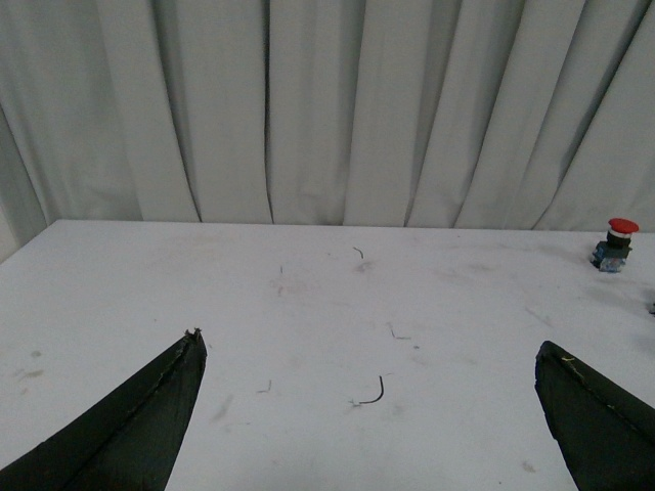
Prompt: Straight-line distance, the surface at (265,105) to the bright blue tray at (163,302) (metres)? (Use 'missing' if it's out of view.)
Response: missing

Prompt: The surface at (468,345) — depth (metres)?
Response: 0.468m, roughly.

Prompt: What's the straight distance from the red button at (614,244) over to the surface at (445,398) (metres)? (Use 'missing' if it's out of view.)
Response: I'd say 0.392m.

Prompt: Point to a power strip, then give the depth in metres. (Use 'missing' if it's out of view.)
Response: missing

